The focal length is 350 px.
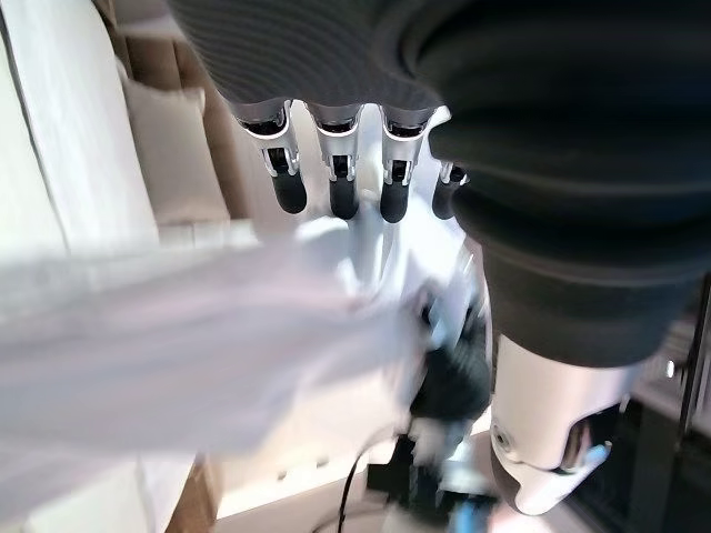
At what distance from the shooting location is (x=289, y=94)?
0.265 ft

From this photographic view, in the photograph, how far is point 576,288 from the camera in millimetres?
64

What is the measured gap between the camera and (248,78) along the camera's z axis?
2.97 inches

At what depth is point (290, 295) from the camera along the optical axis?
0.488ft

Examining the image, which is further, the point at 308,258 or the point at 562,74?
the point at 308,258

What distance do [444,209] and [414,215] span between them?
2.2 cm

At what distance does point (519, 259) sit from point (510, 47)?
0.03 metres

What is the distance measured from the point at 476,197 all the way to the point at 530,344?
0.04 metres

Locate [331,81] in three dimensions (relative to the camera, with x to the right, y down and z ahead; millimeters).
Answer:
(-7, -43, 73)

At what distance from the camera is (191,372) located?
5.80 inches

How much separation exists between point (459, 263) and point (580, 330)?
156 mm

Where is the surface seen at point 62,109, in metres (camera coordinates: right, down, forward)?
(-0.722, -0.426, 0.832)

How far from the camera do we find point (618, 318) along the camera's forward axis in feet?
0.21

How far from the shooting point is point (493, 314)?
8.2cm

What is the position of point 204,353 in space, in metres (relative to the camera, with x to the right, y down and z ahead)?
(-0.067, 0.028, 0.147)

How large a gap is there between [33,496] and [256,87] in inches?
7.70

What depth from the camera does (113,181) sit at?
1037 millimetres

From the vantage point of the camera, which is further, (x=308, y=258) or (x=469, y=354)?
(x=469, y=354)

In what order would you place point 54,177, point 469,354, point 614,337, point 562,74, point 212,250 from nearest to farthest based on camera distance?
point 562,74 < point 614,337 < point 212,250 < point 469,354 < point 54,177

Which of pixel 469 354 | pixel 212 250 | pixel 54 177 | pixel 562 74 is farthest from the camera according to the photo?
pixel 54 177

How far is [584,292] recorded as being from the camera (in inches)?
2.51

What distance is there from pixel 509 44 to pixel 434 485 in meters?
0.31

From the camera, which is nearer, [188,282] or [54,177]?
[188,282]
